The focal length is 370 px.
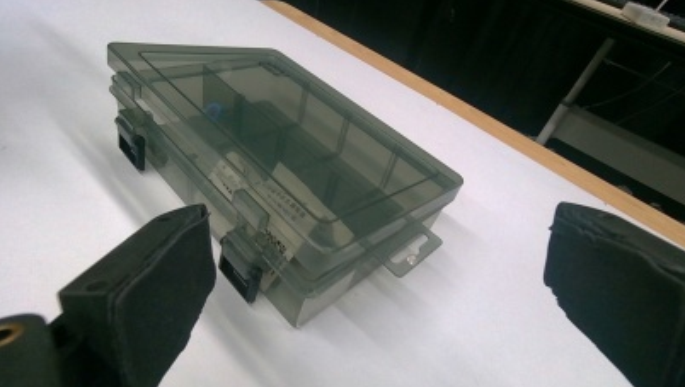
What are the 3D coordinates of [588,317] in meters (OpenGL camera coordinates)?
(0.052, -0.026, -0.077)

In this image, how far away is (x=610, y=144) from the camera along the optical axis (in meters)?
1.422

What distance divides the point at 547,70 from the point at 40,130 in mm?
2005

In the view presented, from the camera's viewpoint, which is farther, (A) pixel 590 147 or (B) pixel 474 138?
(A) pixel 590 147

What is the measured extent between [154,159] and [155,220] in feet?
0.569

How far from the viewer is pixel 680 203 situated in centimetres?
135.4

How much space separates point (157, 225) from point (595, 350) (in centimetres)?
25.2

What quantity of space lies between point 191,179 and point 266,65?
0.151m

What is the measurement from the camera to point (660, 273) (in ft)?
0.201

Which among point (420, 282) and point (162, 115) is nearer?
point (162, 115)

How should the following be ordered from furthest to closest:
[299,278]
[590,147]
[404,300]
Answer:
[590,147], [404,300], [299,278]

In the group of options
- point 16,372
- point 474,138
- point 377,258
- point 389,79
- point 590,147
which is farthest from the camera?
point 590,147

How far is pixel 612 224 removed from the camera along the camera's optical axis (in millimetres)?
76

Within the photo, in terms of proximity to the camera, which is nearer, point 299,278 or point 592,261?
point 592,261

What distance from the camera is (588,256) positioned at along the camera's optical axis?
7.6cm

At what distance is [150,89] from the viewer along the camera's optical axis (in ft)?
0.664

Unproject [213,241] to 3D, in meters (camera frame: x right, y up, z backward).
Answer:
(-0.073, -0.027, -0.211)

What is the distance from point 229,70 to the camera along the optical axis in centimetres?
29.4

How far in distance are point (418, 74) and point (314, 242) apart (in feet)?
5.114

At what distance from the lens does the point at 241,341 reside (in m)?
0.172

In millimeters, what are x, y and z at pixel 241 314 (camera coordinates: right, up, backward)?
(-50, -59, -182)

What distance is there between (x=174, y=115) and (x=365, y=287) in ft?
0.456

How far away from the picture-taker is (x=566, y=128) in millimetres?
1489
